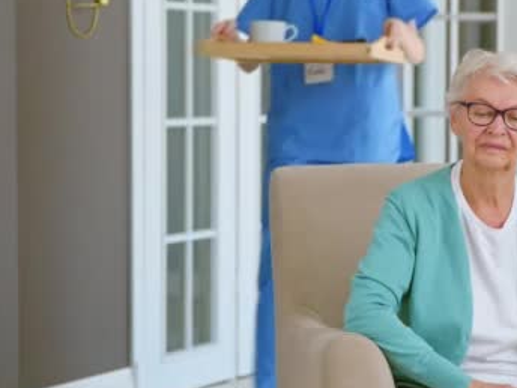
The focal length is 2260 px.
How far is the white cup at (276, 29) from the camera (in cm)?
563.1
